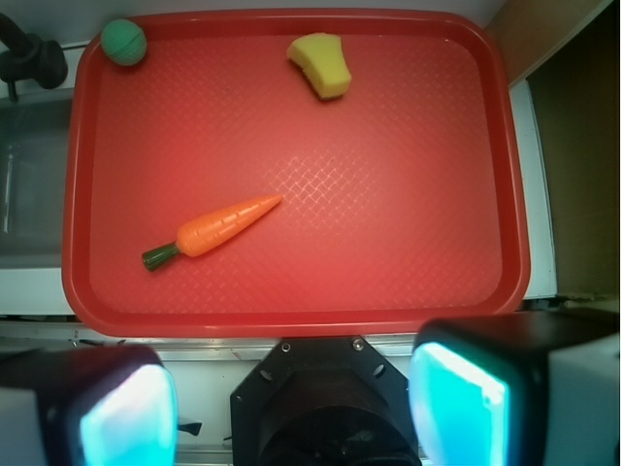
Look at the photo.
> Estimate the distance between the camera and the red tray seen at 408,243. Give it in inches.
11.6 in.
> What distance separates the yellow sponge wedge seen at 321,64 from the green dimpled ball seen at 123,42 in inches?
7.2 in.
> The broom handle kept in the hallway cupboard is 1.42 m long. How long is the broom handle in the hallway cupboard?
The broom handle is 1.42 m long.
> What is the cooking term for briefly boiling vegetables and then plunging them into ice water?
Blanching
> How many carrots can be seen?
One carrot
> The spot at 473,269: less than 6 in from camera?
No.
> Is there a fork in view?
No, there is no fork in view.
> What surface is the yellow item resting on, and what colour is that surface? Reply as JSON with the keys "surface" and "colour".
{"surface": "tray", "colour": "red"}
